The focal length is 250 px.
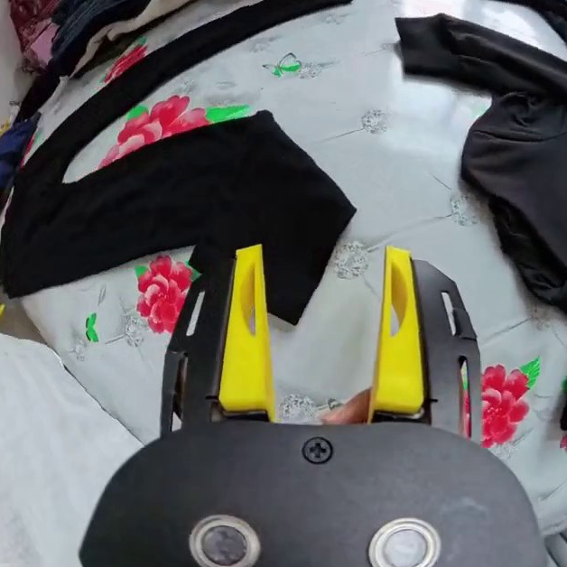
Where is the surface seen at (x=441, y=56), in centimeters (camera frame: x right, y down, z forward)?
(18.7, -26.7, 18.3)

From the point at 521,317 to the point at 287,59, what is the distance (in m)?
0.412

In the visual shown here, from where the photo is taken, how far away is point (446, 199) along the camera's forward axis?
0.635ft

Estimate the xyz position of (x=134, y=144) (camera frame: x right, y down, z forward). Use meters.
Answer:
(-0.232, -0.200, 0.311)

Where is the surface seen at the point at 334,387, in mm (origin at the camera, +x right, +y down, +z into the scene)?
(42, 90, 206)

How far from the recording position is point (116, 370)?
271 mm

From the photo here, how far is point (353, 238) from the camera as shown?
21.3 centimetres

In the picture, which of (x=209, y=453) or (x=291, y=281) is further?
(x=291, y=281)

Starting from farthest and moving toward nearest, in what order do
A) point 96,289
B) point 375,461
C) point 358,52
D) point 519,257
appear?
point 96,289 > point 358,52 > point 519,257 > point 375,461

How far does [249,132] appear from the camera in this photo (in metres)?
0.246

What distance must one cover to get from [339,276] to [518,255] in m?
0.171

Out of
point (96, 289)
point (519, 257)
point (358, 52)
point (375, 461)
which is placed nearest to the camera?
point (375, 461)

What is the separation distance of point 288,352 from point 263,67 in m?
0.357

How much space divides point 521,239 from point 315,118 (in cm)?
24.1

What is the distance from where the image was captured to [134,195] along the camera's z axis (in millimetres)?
281

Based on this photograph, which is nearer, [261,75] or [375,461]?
[375,461]

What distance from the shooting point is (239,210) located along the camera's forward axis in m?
0.240

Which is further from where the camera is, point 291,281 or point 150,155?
point 150,155

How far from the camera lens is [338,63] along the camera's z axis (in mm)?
236

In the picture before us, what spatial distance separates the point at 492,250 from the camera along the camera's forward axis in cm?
17.9

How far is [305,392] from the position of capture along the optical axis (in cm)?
21.2

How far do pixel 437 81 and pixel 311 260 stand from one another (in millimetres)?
265
